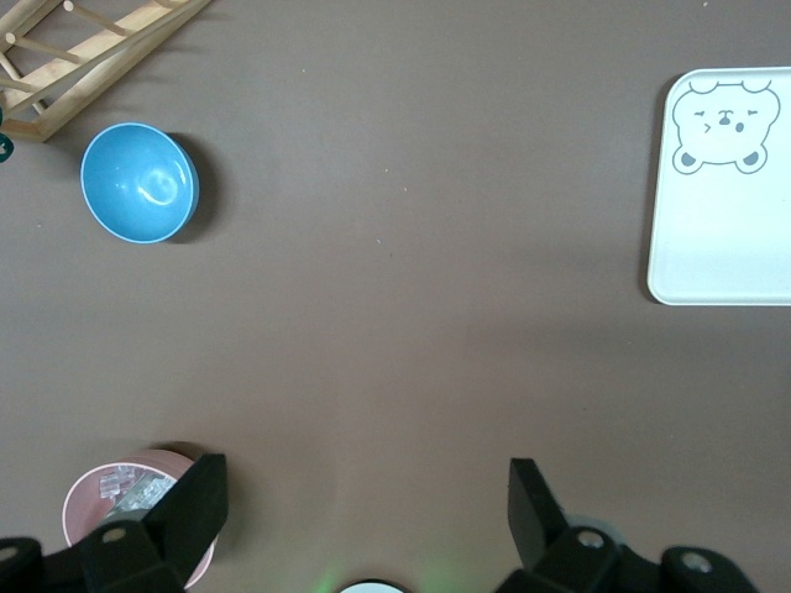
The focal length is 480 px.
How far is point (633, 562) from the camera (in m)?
0.104
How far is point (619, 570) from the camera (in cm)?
9.8
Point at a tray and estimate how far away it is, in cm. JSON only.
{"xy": [723, 266], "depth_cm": 57.4}
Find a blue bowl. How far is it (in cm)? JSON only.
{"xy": [139, 183], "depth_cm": 57.9}
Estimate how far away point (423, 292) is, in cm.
60.6
